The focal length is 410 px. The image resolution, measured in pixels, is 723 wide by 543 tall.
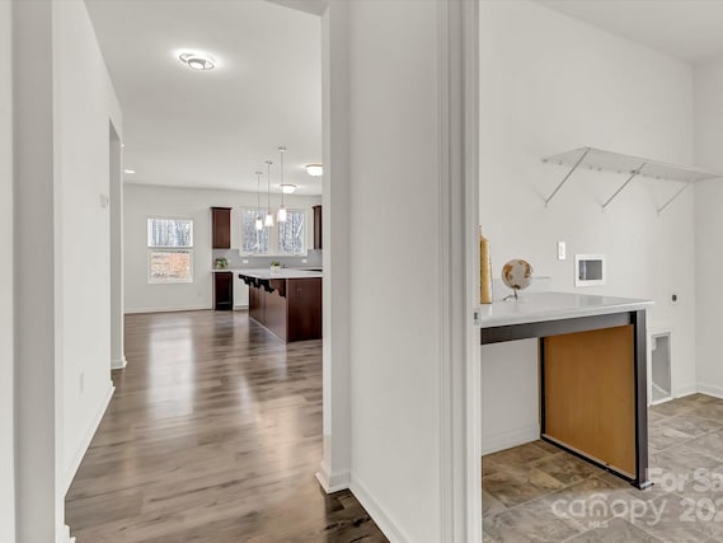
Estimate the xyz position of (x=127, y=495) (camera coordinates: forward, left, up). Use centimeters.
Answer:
(197, 111, -106)

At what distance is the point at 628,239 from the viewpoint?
9.82 ft

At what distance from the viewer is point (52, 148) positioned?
56.2 inches

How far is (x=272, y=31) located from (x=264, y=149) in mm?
3107

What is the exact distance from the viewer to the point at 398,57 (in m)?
1.59

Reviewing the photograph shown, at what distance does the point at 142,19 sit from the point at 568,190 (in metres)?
2.98

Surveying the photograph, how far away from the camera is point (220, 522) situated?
5.79 feet

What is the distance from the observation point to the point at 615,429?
2.09m

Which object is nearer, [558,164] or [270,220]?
[558,164]

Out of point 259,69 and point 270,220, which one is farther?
point 270,220

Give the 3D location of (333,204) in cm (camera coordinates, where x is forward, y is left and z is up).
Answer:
(196, 13, 32)

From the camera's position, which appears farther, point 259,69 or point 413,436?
point 259,69

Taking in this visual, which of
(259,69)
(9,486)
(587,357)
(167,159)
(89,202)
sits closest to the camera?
(9,486)

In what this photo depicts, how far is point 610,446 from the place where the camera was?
6.95ft

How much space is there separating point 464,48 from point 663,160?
2735 mm

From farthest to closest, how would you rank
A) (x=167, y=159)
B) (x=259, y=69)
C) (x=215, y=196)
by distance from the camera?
(x=215, y=196) > (x=167, y=159) > (x=259, y=69)

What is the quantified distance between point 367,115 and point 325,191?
409 millimetres

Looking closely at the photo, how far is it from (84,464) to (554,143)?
332cm

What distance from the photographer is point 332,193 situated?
1960 millimetres

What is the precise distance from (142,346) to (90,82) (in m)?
3.50

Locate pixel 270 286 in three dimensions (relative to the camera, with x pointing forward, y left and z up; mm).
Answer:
(6123, 1357, -227)

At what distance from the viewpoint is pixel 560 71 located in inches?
103

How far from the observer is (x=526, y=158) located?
2.46 meters
